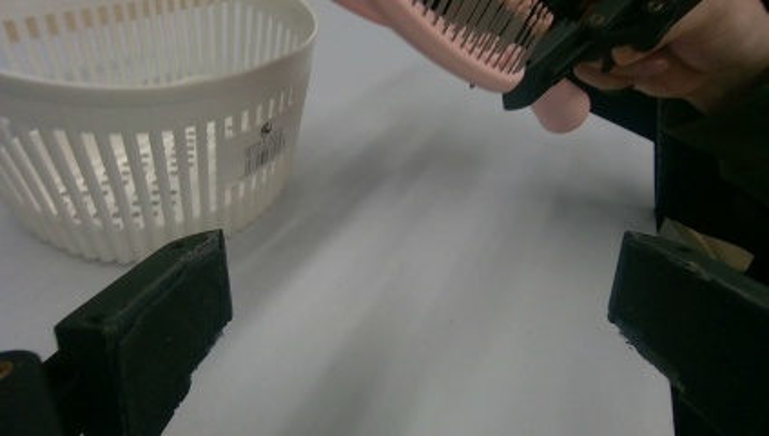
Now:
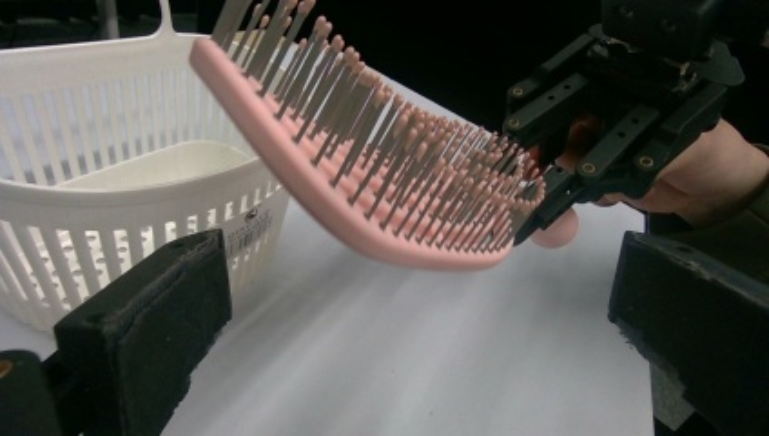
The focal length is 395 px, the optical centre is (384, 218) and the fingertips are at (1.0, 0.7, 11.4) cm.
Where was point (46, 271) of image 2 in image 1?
[76, 184]
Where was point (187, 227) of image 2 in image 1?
[206, 134]
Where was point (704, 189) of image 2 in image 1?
[717, 63]
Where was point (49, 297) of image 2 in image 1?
[80, 212]
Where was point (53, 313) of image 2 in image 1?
[83, 229]
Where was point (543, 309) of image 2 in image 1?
[547, 219]
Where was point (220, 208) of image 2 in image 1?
[236, 116]
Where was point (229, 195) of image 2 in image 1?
[244, 102]
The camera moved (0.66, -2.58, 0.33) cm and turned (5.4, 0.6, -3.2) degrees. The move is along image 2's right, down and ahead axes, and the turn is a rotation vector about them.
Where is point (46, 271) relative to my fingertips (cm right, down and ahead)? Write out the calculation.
Match in image 1: (76, 184)
Lens distortion: small
Without the rotation = (76, 184) rotated by (-5.4, -0.6, 3.2) degrees = (72, 204)
Disparity in y = 204 - 271 = -67 px
Pixels from centre = 204 - 218 = -14 px
Depth = (focal length · move down - pixels from centre · move ahead) / disparity = (395 · (-2.58) - (-14) · 0.33) / (-67) = (-1019.1 - (-4.62)) / (-67) = -1014.48 / (-67) = 15.1 cm
Right of the camera ≈ -13.1 cm
Down from the camera ≈ 2.1 cm
From the fingertips = (right, down, depth) - fingertips = (-13.1, 2.1, 15.1) - (1.0, 0.7, 11.4) = (-14.1, 1.4, 3.7) cm
Between the fingers? no
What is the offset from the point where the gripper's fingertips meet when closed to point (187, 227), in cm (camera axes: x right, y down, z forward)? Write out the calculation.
Match in image 1: (206, 134)
Lens distortion: small
Without the rotation = (206, 134) rotated by (-5.4, -0.6, 3.2) degrees = (208, 162)
Disparity in y = 162 - 227 = -65 px
Pixels from centre = 162 - 218 = -56 px
Depth = (focal length · move down - pixels from centre · move ahead) / disparity = (395 · (-2.58) - (-56) · 0.33) / (-65) = (-1019.1 - (-18.48)) / (-65) = -1000.62 / (-65) = 15.4 cm
Right of the camera = (x - centre x) · depth / focal length = (187 - 384) · 15.4 / 395 = -7.7 cm
Down from the camera = (y - centre y) · depth / focal length = (227 - 218) · 15.4 / 395 = 0.4 cm
From the fingertips = (right, down, depth) - fingertips = (-7.7, 0.4, 15.4) - (1.0, 0.7, 11.4) = (-8.7, -0.3, 4.0) cm
Between the fingers? no
